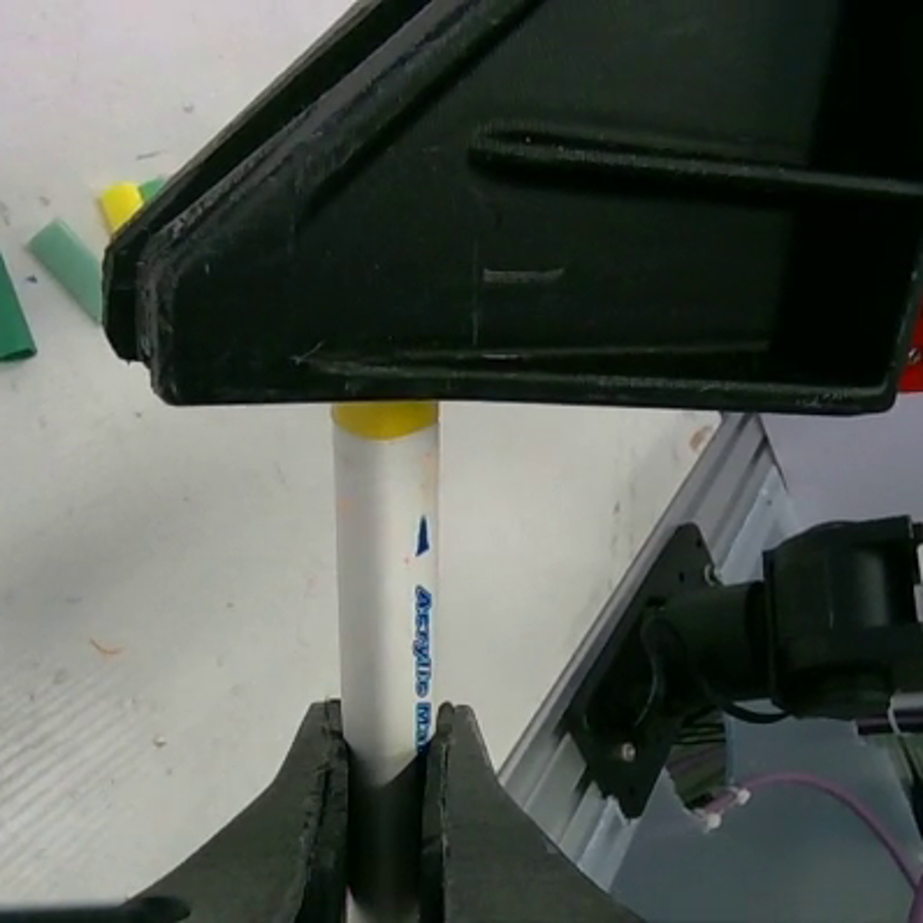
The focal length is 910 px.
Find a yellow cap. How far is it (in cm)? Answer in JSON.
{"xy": [365, 418], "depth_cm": 9.5}
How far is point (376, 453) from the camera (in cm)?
9.7
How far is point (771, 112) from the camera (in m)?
0.095
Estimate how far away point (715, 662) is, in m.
0.451
